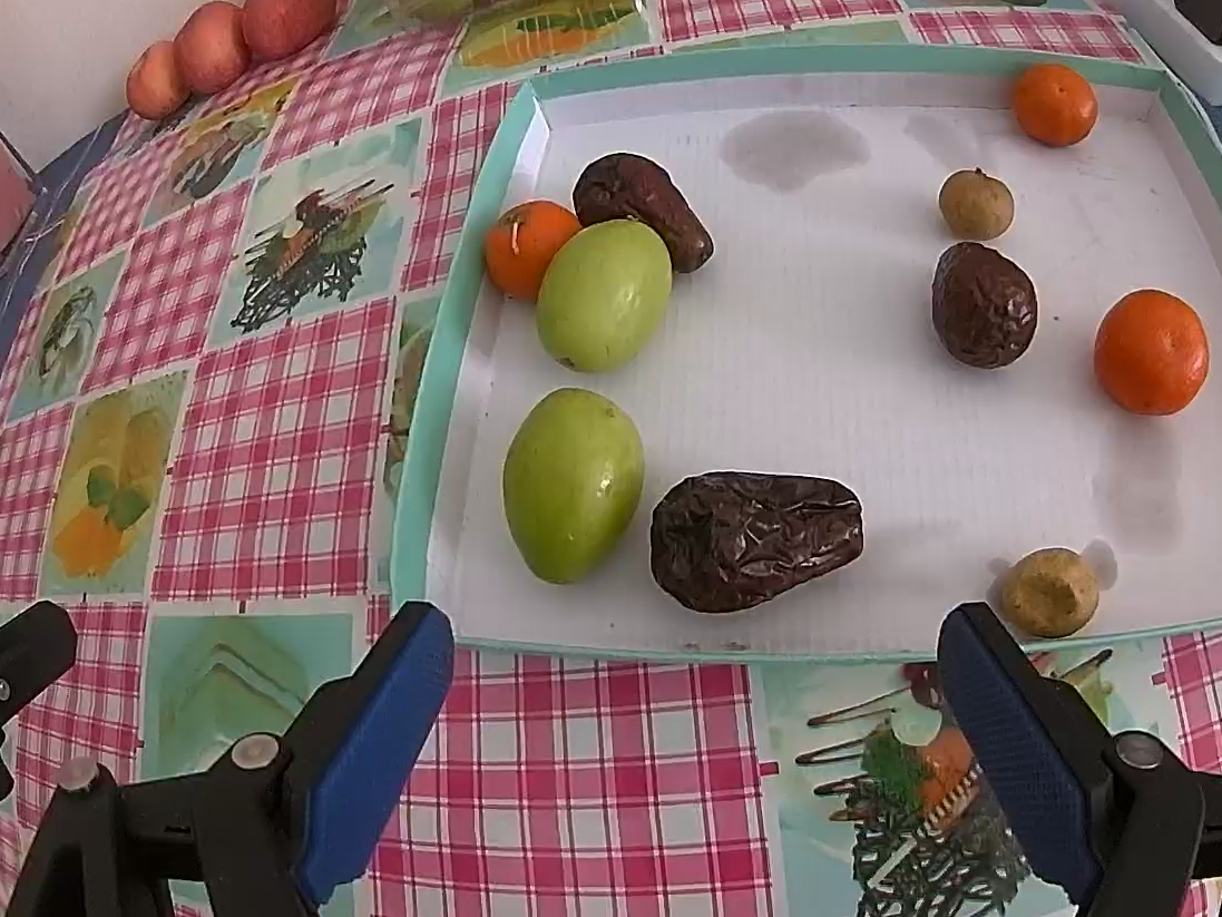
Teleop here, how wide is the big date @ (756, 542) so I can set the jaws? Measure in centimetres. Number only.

3.3

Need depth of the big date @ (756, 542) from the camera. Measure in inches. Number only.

6.4

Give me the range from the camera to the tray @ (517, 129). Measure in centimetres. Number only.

25.8

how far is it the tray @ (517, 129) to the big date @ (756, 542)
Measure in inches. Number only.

7.8

